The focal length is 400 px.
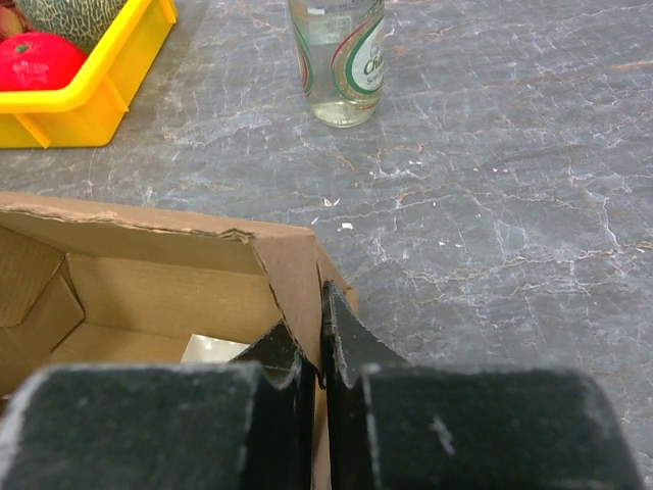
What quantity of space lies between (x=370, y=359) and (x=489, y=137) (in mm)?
278

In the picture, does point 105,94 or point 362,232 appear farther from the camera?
point 105,94

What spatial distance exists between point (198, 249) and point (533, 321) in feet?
0.61

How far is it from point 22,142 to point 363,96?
0.30 m

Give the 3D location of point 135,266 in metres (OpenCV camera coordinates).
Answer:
(-0.105, 0.012, 0.219)

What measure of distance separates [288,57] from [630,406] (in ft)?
1.26

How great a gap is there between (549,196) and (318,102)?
0.18m

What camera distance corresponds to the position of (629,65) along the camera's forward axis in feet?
1.10

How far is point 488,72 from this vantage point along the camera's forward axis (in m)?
0.35

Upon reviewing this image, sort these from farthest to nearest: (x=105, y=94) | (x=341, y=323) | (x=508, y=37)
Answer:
1. (x=508, y=37)
2. (x=105, y=94)
3. (x=341, y=323)

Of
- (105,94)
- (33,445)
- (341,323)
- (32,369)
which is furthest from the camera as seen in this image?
(105,94)

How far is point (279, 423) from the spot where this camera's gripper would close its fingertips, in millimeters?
103

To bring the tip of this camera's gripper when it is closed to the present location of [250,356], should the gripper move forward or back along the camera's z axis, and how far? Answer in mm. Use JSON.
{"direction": "back", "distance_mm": 66}

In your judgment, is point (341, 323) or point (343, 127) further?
point (343, 127)

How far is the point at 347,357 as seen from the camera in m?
0.08

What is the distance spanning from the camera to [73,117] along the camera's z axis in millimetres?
318

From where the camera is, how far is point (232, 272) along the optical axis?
7.97 inches

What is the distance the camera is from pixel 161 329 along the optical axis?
0.24m

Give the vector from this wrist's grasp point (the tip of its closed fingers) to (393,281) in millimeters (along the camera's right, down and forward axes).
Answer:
(45, 4, 101)

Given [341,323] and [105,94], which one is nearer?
[341,323]

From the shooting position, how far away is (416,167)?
0.981 ft

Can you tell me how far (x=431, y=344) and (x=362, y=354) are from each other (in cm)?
15.6

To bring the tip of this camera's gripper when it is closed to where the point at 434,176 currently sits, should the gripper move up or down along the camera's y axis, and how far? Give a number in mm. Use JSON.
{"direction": "up", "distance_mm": 69}

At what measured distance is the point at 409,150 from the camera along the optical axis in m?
0.31

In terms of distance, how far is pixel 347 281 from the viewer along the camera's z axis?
0.25 m

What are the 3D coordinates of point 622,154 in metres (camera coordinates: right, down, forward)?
(0.216, -0.066, 0.285)

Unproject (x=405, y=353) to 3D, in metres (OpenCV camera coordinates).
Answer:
(0.046, 0.061, 0.225)
